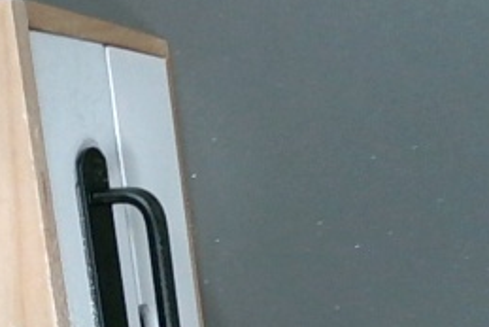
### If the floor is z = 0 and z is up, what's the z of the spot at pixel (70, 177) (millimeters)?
178 mm.

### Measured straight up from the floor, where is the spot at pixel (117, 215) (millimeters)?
156 mm.

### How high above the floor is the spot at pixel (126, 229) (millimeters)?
148 mm.

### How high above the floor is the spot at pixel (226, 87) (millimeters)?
0 mm.

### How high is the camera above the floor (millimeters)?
483 mm.

